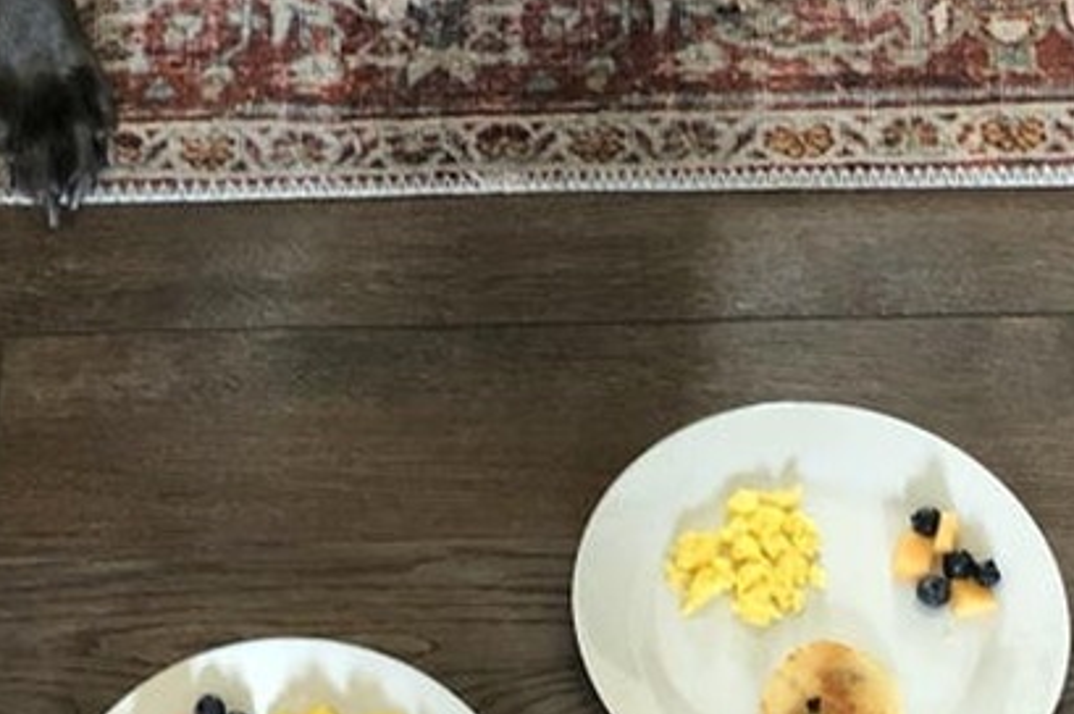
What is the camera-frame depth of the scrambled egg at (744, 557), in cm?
134.2
